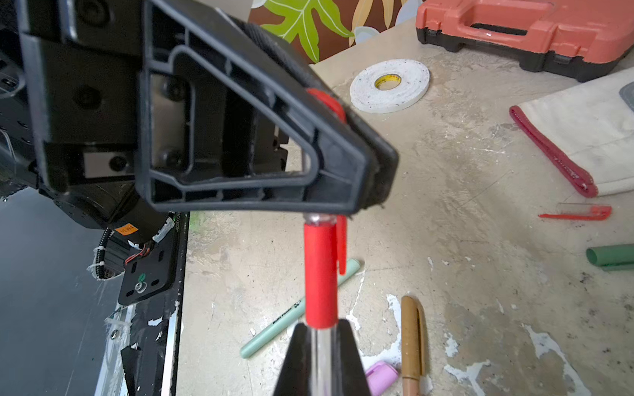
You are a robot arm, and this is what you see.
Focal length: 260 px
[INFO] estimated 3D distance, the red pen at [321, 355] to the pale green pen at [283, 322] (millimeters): 184
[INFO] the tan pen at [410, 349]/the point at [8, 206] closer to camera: tan pen at [410, 349]
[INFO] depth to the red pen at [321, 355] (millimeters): 78
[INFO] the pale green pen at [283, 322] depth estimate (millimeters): 247
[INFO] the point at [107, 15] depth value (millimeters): 70
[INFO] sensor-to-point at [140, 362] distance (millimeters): 275
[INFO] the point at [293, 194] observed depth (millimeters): 72
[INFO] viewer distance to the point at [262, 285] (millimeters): 285
